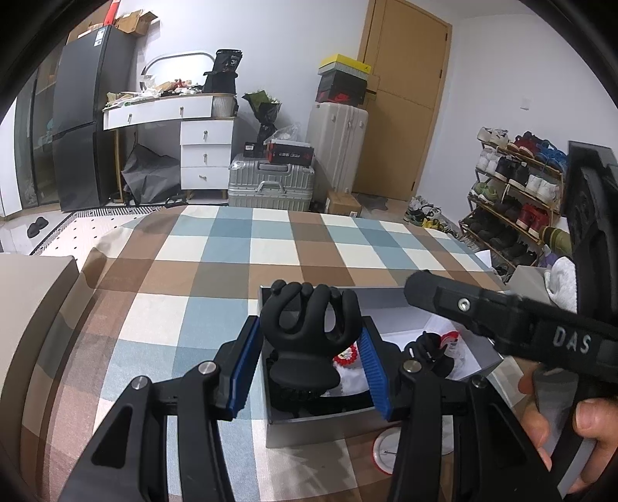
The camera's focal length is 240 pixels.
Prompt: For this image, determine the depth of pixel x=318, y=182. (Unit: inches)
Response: 58 in

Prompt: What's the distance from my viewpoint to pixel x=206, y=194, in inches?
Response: 58 in

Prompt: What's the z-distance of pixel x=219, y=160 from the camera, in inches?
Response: 52 in

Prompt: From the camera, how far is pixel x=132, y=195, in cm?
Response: 129 cm

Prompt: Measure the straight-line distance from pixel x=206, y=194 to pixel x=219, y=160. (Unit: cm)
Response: 26 cm

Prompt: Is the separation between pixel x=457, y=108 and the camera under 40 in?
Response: no

